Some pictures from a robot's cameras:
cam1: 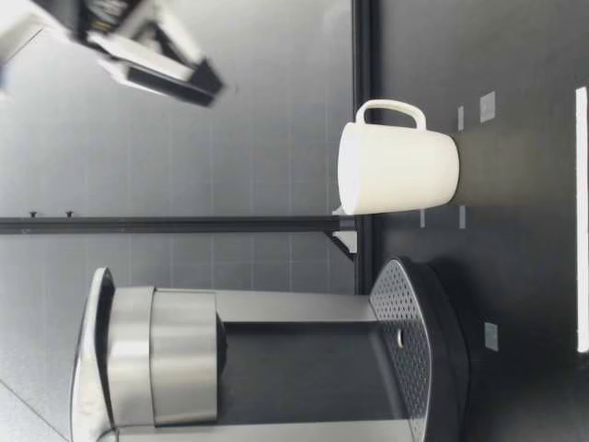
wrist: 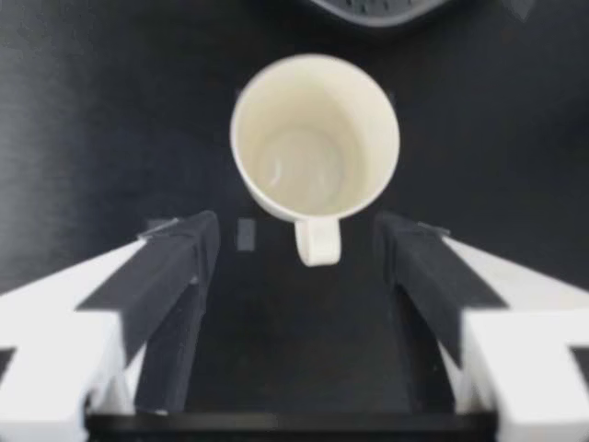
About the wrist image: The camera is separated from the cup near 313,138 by 36.3 centimetres.
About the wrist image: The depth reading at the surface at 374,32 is 34.5 centimetres.
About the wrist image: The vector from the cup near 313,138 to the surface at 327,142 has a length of 0.9 centimetres.
